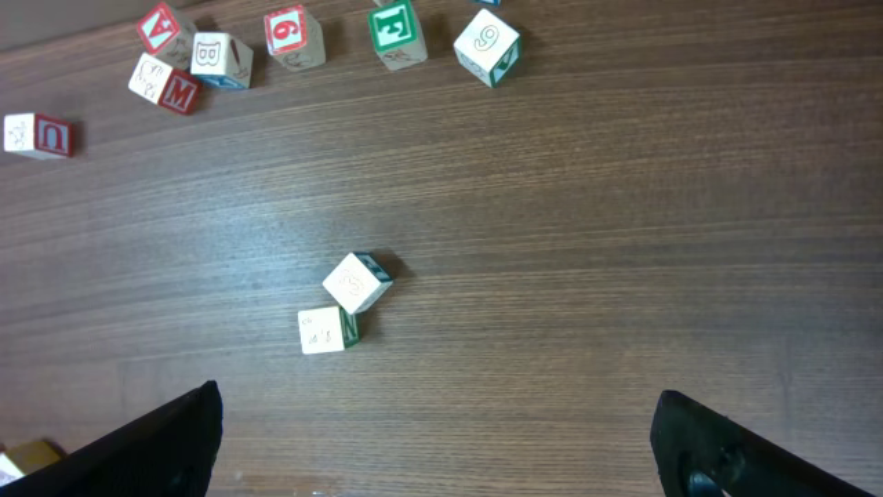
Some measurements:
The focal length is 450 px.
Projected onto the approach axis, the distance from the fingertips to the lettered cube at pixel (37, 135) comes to 11.2 inches.
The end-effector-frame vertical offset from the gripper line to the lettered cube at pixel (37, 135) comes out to 0.2 inches up.
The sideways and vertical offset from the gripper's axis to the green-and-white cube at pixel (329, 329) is 2.9 inches to the left and 4.0 inches down.
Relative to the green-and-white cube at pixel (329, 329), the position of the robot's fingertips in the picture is lower.
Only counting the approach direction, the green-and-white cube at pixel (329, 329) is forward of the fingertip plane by 6.9 inches.
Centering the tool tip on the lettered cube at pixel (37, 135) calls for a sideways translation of 12.6 inches to the left.
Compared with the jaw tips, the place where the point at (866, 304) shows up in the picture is higher.
